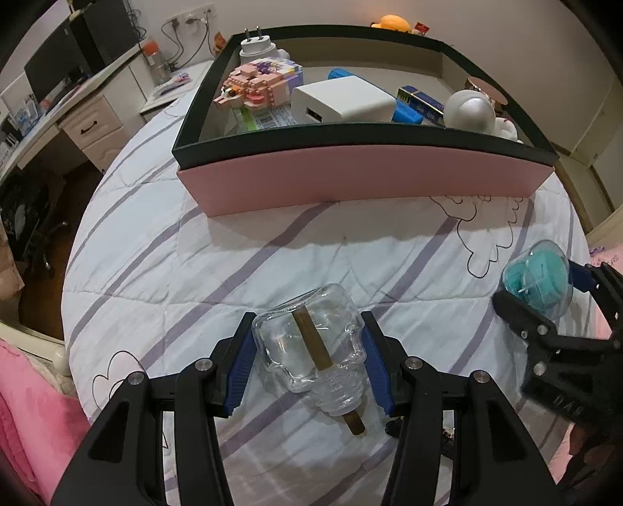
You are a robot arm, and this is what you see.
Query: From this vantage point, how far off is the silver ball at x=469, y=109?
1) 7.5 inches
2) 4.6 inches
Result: 2) 4.6 inches
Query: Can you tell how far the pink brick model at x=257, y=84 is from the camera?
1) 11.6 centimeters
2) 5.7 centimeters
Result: 1) 11.6 centimeters
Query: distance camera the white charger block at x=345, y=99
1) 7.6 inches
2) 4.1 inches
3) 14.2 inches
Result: 2) 4.1 inches
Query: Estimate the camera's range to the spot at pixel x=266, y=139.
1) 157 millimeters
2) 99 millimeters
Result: 2) 99 millimeters
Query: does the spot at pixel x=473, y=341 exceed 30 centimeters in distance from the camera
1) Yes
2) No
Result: 2) No
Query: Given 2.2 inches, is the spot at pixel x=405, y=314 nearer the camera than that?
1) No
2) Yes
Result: 1) No
